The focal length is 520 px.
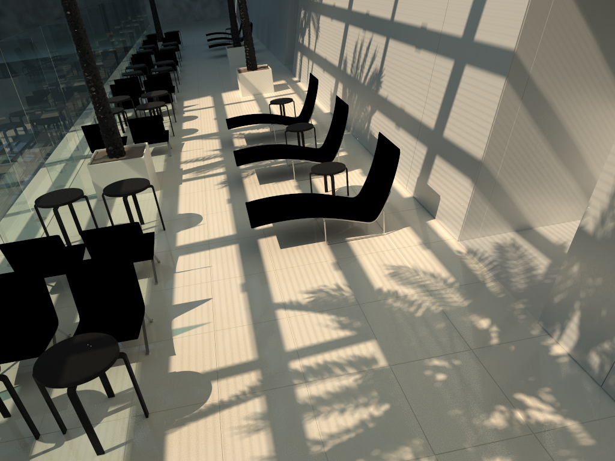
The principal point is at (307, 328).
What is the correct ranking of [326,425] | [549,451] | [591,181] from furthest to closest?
[591,181] → [326,425] → [549,451]

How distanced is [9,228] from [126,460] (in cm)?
434

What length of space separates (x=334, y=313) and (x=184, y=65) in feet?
67.8

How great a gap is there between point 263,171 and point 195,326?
511 centimetres

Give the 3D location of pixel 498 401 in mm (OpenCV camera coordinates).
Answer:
(1638, 629, 4485)

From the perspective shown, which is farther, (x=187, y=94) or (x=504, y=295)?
(x=187, y=94)

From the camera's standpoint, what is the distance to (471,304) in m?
5.70

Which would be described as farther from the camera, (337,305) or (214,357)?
(337,305)

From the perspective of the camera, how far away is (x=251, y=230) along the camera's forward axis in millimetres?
7860

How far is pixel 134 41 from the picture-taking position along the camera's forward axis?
67.4 ft

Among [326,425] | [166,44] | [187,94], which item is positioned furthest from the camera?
[166,44]

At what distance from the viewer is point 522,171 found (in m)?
6.52

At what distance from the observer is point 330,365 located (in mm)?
5099

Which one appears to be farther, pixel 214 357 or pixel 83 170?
pixel 83 170

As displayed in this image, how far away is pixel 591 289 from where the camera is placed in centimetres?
460

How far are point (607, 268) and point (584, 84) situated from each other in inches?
114

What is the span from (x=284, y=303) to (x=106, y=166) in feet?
17.2

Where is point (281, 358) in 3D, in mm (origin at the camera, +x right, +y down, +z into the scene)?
(-257, 304, 5266)

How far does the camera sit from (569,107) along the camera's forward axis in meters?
6.16

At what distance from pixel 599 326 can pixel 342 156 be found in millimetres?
6892

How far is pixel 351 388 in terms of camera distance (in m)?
4.80

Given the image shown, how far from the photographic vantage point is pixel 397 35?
891cm

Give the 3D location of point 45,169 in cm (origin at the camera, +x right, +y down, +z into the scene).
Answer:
(-461, -278, 920)
